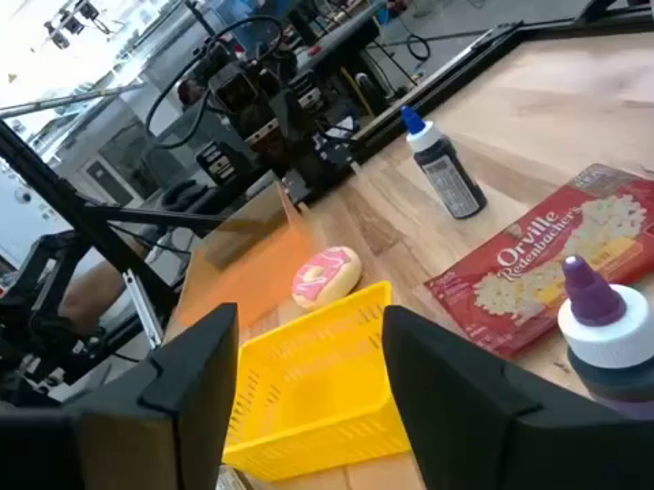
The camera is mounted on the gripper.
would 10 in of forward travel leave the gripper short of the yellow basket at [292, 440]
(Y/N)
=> N
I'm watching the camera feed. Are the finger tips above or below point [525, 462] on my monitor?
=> above
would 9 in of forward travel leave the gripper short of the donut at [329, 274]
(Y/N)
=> Y
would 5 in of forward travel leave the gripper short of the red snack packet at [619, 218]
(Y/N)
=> Y
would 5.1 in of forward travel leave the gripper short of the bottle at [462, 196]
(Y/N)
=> Y
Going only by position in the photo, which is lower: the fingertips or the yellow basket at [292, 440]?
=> the yellow basket at [292, 440]
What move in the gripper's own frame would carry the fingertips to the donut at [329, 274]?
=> 4.9 cm to the right, 13.2 cm down, 32.2 cm forward
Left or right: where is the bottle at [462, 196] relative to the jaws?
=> right
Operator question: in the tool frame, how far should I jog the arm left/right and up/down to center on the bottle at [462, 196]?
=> 16.8 cm to the right, 4.5 cm down
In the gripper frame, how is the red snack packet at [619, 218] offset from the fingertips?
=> 21.4 cm to the right, 2.7 cm down, 17.5 cm forward
